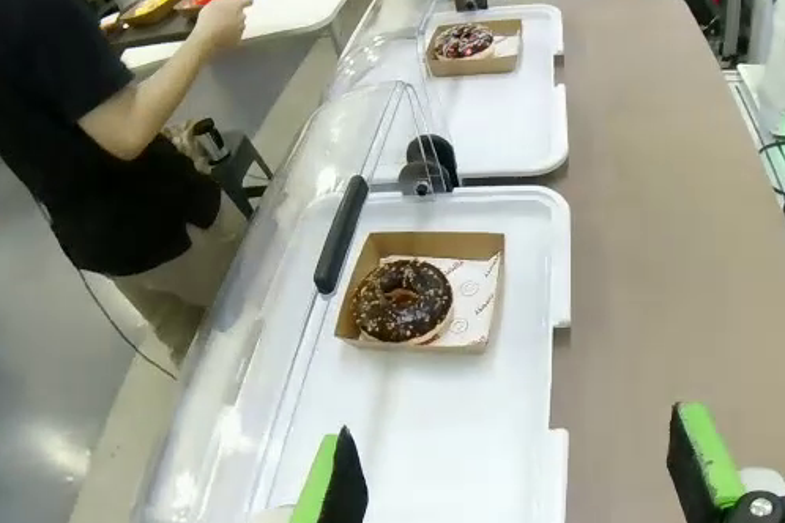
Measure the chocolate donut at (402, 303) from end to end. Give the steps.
True size ≈ 9.2 cm
Endpoints: (353, 301), (451, 301)
Size in pixels = 451 - 353 = 98 px
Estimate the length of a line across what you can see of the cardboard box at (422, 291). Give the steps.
True size ≈ 14.6 cm
Endpoints: (347, 289), (500, 294)
Size in pixels = sqrt((500 - 347)^2 + (294 - 289)^2) = 153 px
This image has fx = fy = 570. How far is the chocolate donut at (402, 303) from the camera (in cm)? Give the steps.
Depth = focal length * true size / size in pixels = 570 * 9.2 / 98 = 53.5 cm
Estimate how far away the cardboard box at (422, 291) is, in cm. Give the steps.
Depth = focal length * true size / size in pixels = 570 * 14.6 / 153 = 54.4 cm
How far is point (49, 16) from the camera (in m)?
0.48
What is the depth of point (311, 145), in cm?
46.5
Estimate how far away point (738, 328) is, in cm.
48.4
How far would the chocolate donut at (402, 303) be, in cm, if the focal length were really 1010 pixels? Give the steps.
Depth = focal length * true size / size in pixels = 1010 * 9.2 / 98 = 94.8 cm
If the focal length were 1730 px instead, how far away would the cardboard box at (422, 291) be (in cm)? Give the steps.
Depth = focal length * true size / size in pixels = 1730 * 14.6 / 153 = 165.1 cm
